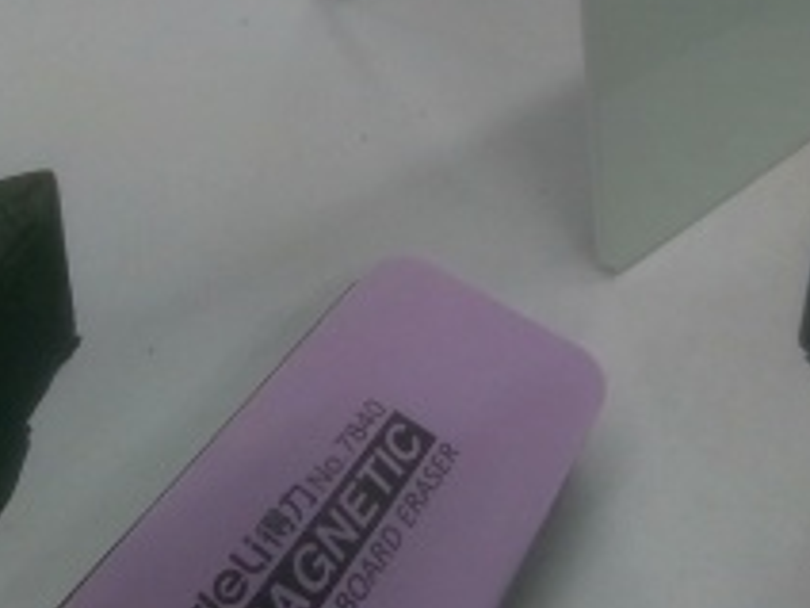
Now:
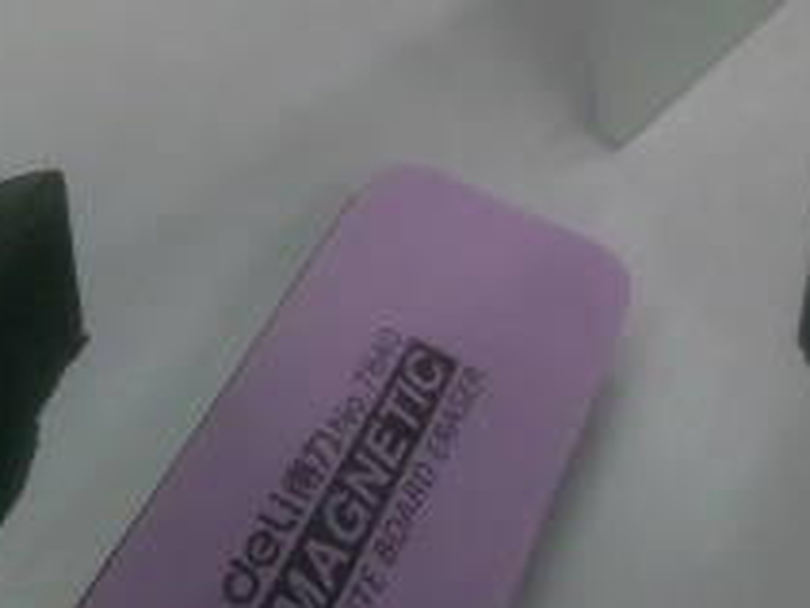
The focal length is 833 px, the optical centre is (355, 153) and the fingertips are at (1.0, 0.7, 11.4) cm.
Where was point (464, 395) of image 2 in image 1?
[437, 469]
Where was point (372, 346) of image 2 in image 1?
[357, 414]
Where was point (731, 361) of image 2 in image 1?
[710, 488]
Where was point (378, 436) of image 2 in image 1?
[353, 496]
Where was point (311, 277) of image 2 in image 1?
[307, 345]
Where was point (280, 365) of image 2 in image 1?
[269, 421]
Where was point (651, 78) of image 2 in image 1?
[646, 213]
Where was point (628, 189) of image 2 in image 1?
[619, 314]
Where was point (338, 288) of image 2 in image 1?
[331, 358]
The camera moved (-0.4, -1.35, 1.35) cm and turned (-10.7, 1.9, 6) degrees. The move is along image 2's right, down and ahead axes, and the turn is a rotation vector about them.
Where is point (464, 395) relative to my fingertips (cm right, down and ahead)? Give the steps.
Match in image 1: (437, 469)
Lens distortion: small
With the camera's turn undone = (437, 469) rotated by (10.7, -1.9, -6) degrees = (429, 292)
Disparity in y = 292 - 395 = -103 px
Pixels from centre = 292 - 153 = 139 px
Depth = (focal length * move down - pixels from centre * move ahead) / disparity = (833 * (-1.35) - 139 * 1.35) / (-103) = (-1124.55 - 187.65) / (-103) = -1312.2 / (-103) = 12.7 cm
Right of the camera = (x - centre x) * depth / focal length = (464 - 355) * 12.7 / 833 = 1.7 cm
Down from the camera = (y - centre y) * depth / focal length = (395 - 153) * 12.7 / 833 = 3.7 cm
Offset = (right, down, depth) - fingertips = (1.7, 3.7, 12.7) - (1.0, 0.7, 11.4) = (0.7, 3.0, 1.3) cm
Between the fingers? no
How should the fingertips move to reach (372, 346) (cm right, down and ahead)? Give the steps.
Match in image 1: (357, 414)
Lens distortion: small
With the camera's turn undone = (357, 414) rotated by (10.7, -1.9, -6) degrees = (348, 251)
Disparity in y = 251 - 346 = -95 px
Pixels from centre = 251 - 153 = 98 px
Depth = (focal length * move down - pixels from centre * move ahead) / disparity = (833 * (-1.35) - 98 * 1.35) / (-95) = (-1124.55 - 132.3) / (-95) = -1256.85 / (-95) = 13.2 cm
Right of the camera = (x - centre x) * depth / focal length = (372 - 355) * 13.2 / 833 = 0.3 cm
Down from the camera = (y - centre y) * depth / focal length = (346 - 153) * 13.2 / 833 = 3.1 cm
Offset = (right, down, depth) - fingertips = (0.3, 3.1, 13.2) - (1.0, 0.7, 11.4) = (-0.7, 2.4, 1.8) cm
Between the fingers? no
